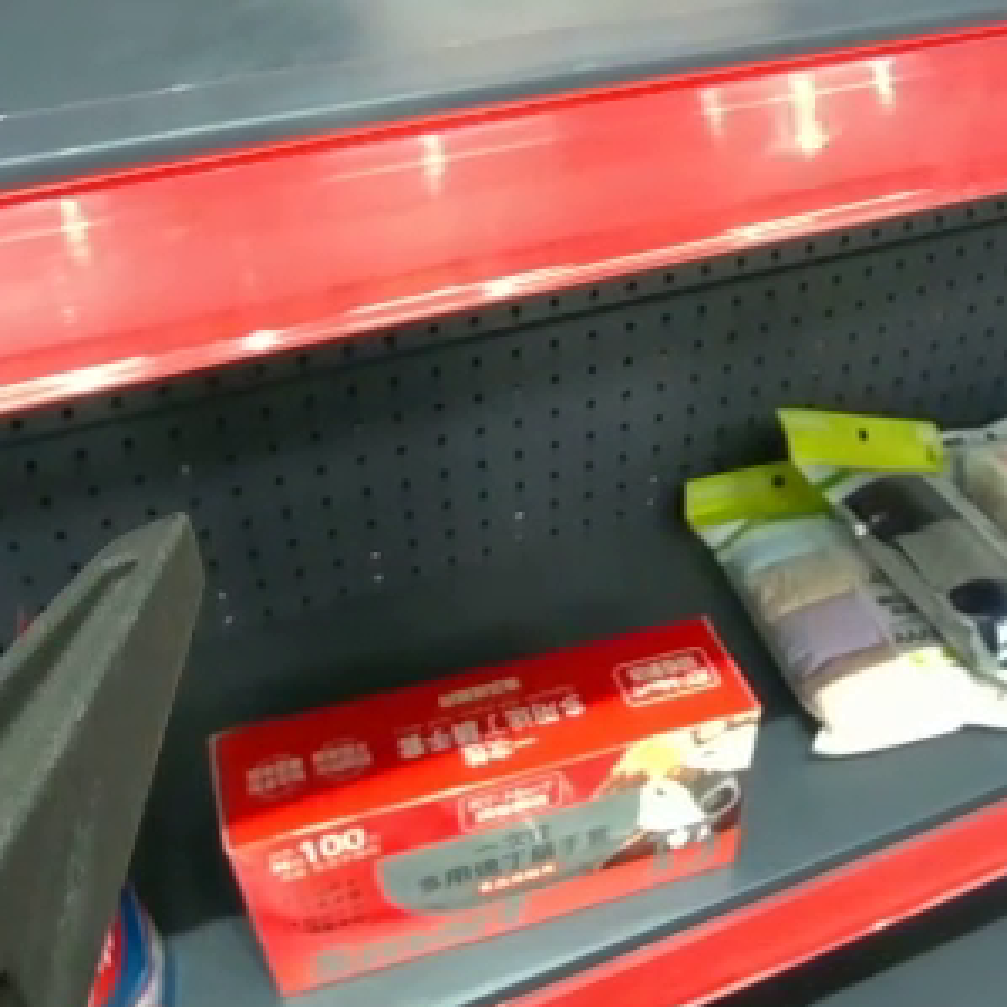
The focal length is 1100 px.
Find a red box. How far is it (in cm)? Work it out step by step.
Pixel: (466, 803)
Edge pixels: (234, 868), (751, 742)
Apparent size = sqrt((751 - 234)^2 + (868 - 742)^2) = 532 px
Physical size: about 23.6 cm
Distance = focal length * physical size / apparent size = 1100 * 23.6 / 532 = 48.8 cm
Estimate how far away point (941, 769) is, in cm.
62.0
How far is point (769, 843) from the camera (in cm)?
59.0
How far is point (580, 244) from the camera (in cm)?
25.1
